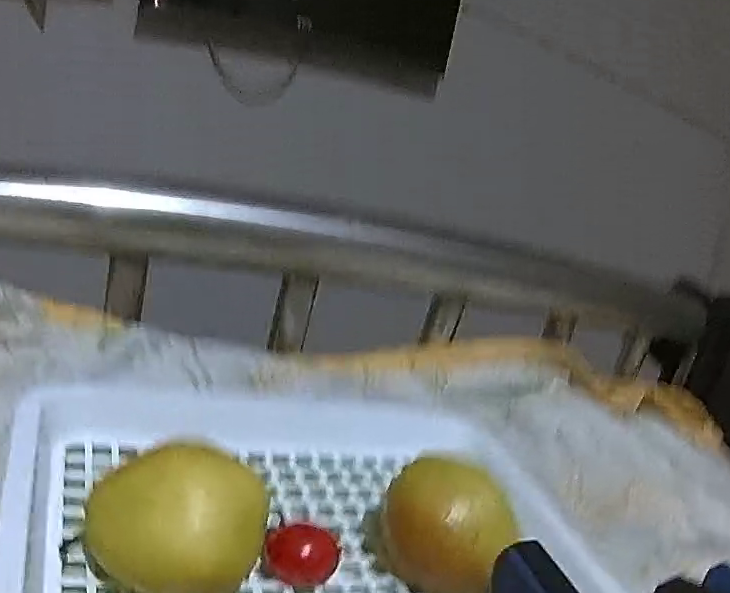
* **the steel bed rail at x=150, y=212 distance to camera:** 42 centimeters
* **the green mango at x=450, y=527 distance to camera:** 28 centimeters
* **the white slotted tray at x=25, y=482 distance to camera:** 24 centimeters
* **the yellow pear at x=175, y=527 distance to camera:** 21 centimeters
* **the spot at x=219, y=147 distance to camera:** 144 centimeters
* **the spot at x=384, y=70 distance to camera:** 150 centimeters
